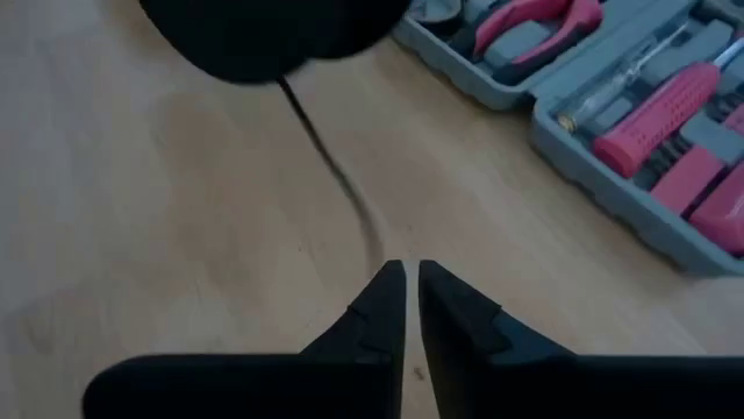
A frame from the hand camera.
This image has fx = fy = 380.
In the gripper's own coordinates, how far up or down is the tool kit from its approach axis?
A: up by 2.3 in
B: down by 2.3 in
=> A
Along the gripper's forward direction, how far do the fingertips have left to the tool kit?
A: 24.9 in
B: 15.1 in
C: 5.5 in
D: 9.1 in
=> C
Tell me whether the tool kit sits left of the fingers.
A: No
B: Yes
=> A
